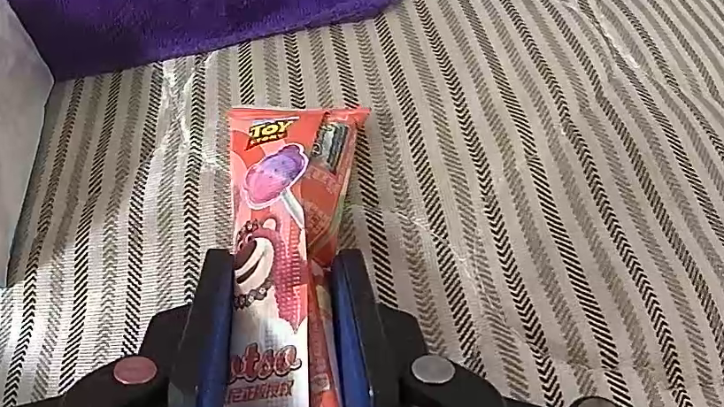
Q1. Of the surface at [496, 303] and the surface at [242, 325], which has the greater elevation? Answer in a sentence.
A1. It's the surface at [242, 325].

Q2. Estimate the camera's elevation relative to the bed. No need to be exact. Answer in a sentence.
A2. The camera is at 120 mm.

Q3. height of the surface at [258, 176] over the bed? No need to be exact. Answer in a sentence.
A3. It's 24 mm up.

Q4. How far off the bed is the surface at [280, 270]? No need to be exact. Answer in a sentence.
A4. Its height is 25 mm.

